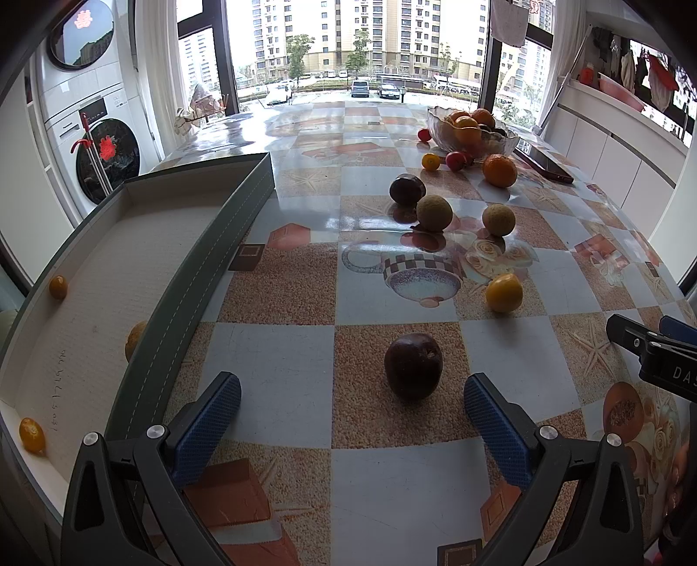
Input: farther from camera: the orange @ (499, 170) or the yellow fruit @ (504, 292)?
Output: orange
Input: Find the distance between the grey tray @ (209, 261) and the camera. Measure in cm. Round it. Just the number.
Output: 14
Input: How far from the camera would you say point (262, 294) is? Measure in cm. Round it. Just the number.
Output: 15
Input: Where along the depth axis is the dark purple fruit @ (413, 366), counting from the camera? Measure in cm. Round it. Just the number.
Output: 10
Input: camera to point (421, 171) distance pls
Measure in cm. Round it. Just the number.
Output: 25
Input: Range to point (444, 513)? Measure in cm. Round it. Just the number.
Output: 8
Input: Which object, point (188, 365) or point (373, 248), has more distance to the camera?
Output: point (373, 248)
